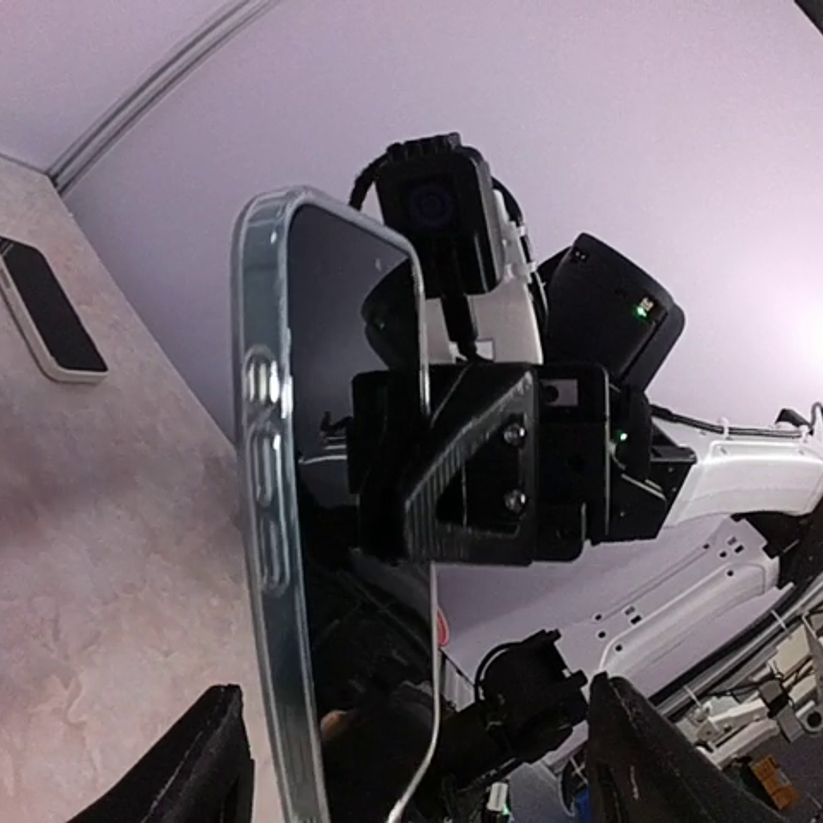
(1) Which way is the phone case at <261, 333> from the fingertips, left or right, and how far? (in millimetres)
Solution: 26 left
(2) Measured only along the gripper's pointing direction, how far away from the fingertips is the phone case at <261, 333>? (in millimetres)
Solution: 31
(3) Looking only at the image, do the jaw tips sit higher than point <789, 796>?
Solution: yes
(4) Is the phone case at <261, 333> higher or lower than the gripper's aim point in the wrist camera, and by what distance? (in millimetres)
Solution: 56 up
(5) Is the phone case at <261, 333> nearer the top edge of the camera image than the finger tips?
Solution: yes
